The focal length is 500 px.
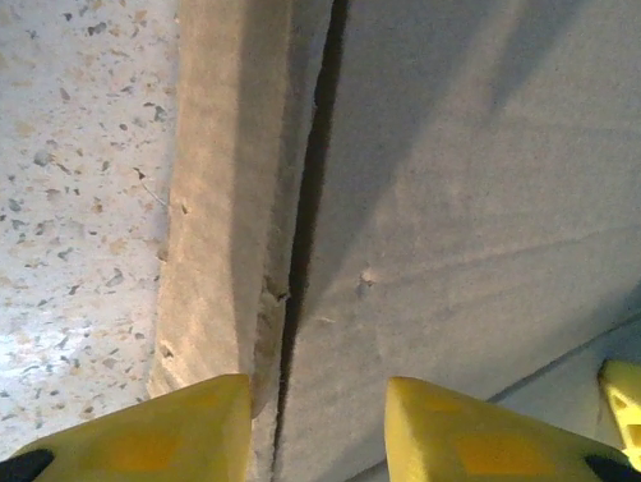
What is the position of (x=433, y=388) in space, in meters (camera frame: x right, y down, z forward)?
(0.019, 0.025, 0.085)

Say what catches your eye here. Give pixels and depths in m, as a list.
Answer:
- box (502, 169): 0.139 m

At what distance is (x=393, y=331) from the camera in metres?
0.129

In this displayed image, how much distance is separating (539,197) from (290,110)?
10.6 cm

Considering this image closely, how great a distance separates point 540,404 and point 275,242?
0.168m

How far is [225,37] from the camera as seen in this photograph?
3.86 inches

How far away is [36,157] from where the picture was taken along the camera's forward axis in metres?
0.103

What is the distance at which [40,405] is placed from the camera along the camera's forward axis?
0.409ft

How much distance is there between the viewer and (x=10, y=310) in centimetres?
11.2

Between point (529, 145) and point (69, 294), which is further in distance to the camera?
point (529, 145)

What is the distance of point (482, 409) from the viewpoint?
7.7 cm

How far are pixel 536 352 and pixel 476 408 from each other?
146 mm

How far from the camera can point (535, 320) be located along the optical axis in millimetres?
193

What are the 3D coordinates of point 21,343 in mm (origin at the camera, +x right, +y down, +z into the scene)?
(-71, 24, 116)

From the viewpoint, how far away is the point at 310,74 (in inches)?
3.43

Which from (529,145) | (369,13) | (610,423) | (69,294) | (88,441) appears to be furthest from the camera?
(610,423)

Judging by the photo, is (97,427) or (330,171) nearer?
(97,427)

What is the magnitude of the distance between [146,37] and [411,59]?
0.059m
